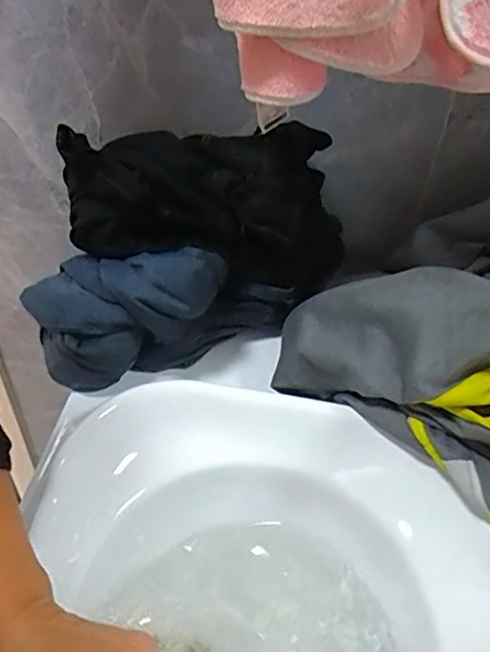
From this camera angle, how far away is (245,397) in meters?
0.526

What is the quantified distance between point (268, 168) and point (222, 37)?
0.124 meters

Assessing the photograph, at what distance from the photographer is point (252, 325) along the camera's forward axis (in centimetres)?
61.2

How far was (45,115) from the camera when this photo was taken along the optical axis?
608 millimetres

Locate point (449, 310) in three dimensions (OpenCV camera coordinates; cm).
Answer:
(15.6, -1.2, 46.4)

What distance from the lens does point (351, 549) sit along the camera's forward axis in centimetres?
51.8

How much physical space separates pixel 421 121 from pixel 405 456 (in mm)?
314

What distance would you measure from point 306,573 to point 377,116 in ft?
1.385

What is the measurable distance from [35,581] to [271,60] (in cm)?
34.9

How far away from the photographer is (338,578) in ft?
1.739

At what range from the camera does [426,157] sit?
61.1 cm

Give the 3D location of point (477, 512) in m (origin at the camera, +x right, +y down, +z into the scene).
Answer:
(0.173, 0.139, 0.461)

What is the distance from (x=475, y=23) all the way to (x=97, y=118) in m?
0.394

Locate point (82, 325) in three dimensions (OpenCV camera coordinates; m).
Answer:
(-0.141, -0.001, 0.517)

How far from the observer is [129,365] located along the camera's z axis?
563mm

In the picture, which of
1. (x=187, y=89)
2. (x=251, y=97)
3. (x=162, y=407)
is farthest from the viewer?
(x=187, y=89)

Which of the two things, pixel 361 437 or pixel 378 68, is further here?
pixel 361 437

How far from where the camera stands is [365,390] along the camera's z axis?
0.495m

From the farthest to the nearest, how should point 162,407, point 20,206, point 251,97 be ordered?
point 20,206 → point 162,407 → point 251,97

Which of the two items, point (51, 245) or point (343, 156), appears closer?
point (343, 156)

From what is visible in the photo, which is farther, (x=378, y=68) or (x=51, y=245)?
(x=51, y=245)

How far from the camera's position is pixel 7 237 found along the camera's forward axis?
74.4cm
